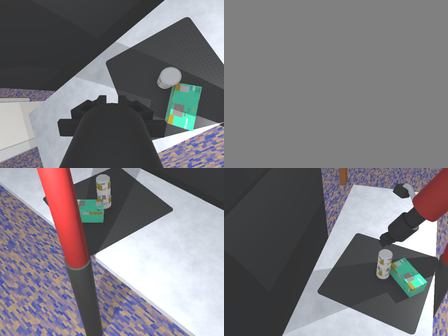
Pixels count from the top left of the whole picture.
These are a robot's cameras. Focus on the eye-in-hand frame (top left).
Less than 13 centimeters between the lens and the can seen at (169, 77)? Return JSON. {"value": false}
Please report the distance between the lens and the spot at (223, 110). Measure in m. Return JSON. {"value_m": 0.331}
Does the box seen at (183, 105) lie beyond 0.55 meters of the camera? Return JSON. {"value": false}
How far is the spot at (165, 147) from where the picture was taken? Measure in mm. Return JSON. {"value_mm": 377}
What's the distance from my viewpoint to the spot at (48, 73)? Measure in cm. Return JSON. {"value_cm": 75.4}
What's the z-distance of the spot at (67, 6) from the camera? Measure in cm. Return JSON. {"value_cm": 46.1}
